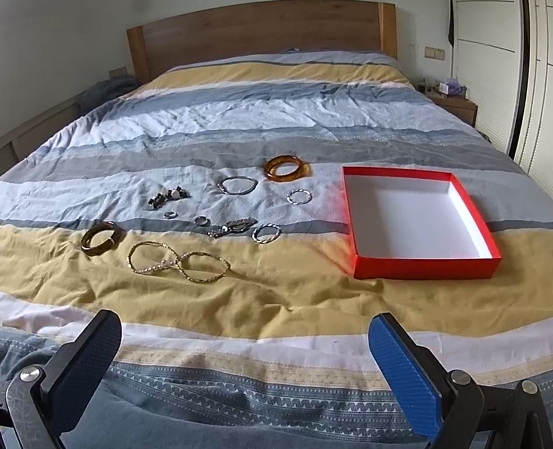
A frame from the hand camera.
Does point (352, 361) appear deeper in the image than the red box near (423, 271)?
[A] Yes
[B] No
B
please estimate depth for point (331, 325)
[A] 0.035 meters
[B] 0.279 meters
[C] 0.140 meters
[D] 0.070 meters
B
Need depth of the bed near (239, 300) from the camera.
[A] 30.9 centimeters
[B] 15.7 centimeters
A
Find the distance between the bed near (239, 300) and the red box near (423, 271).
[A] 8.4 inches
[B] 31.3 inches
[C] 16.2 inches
A
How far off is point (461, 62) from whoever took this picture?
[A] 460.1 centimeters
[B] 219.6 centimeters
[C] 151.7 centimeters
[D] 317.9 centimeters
C
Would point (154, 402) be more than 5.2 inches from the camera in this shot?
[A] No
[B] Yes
B
